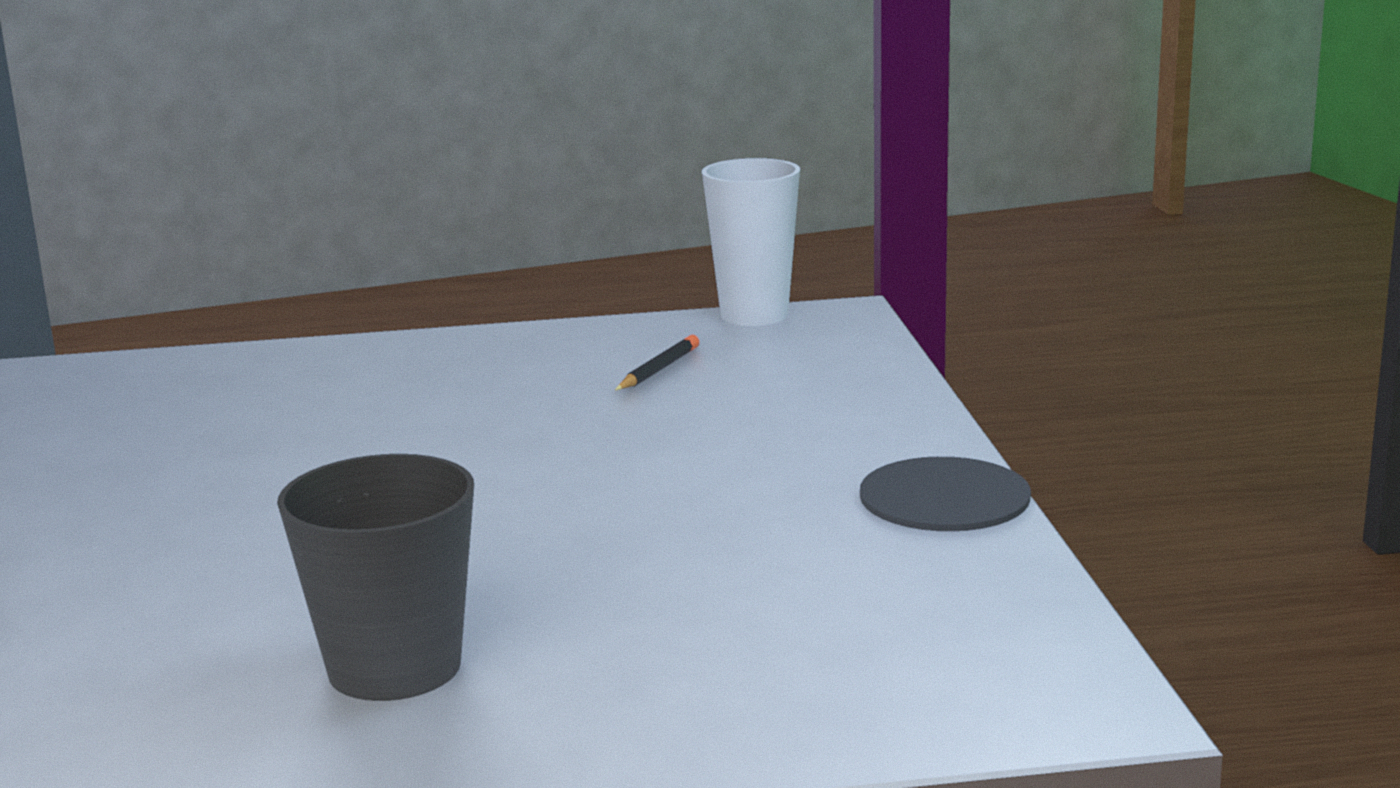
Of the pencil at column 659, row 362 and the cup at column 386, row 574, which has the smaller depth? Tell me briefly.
The cup is nearer.
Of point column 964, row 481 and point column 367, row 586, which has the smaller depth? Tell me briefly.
Point column 367, row 586 is nearer.
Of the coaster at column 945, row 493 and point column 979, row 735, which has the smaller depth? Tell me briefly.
Point column 979, row 735 is nearer.
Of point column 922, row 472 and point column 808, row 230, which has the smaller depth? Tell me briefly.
Point column 922, row 472 is nearer.
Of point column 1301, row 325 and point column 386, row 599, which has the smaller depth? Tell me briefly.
Point column 386, row 599 is nearer.
